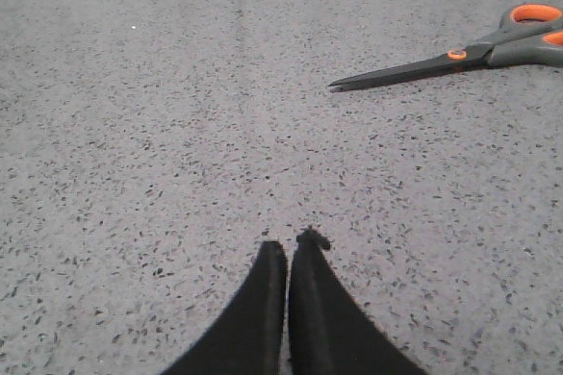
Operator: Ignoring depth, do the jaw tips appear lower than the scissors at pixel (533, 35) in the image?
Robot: yes
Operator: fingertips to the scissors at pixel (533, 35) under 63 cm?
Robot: yes
